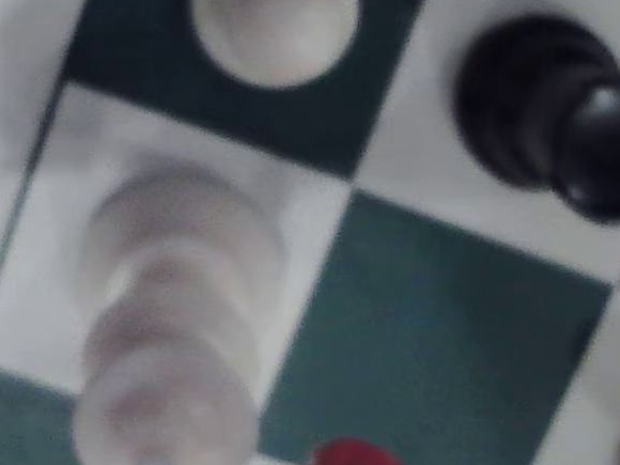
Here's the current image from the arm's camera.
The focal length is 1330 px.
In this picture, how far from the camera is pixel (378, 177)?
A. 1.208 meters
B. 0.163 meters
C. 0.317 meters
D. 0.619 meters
B.
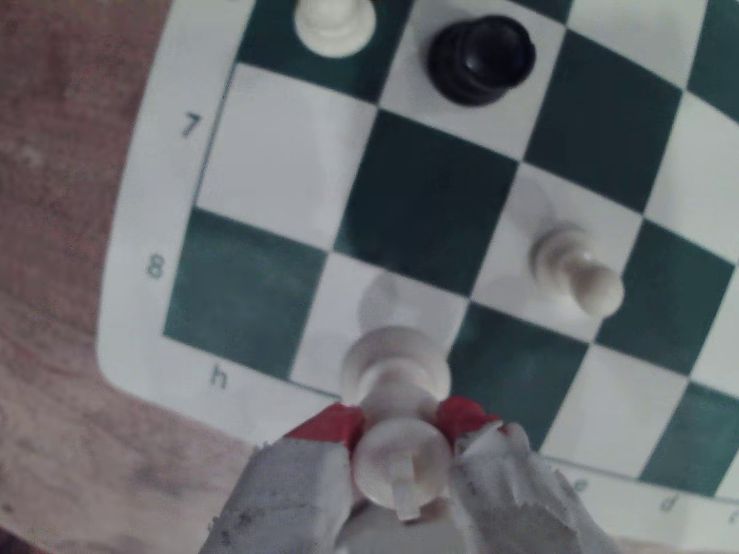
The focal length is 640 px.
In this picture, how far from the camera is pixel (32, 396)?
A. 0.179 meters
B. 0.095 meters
A.
